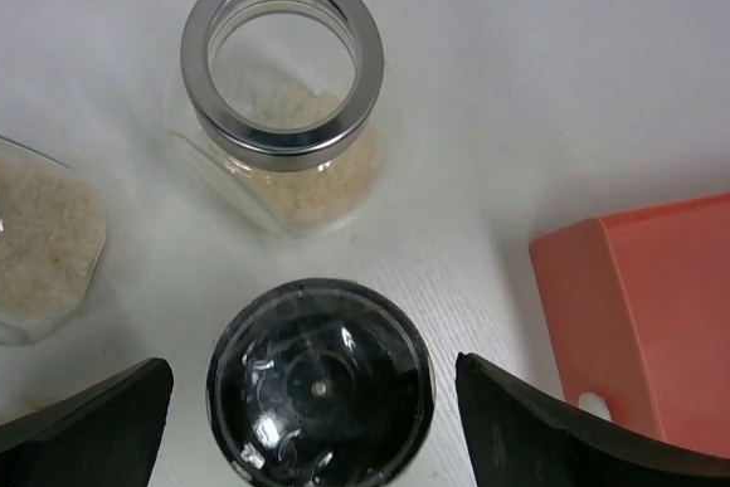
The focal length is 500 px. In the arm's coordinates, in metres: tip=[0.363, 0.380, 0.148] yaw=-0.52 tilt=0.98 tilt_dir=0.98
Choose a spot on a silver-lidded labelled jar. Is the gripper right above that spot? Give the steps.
Silver-lidded labelled jar: at (283, 113)
Where the gripper would land: (312, 367)
Error right in the image ~ -0.009 m
Error up in the image ~ 0.132 m
Image right, in the arm's axes = (cos(yaw), sin(yaw)) = (cos(-0.52), sin(-0.52)) = (0.868, -0.497)
Image up, in the arm's axes = (-sin(yaw), cos(yaw)) = (0.497, 0.868)
Move = error right * image right + error up * image up = -0.009 * (0.868, -0.497) + 0.132 * (0.497, 0.868) = (0.058, 0.119) m
Goal = tip + move = (0.363, 0.380) + (0.058, 0.119) = (0.421, 0.499) m
Length of the move = sqrt(0.058**2 + 0.119**2) = 0.132 m
Lined up (within 0.02 m)? 0.132 >= 0.02, so no
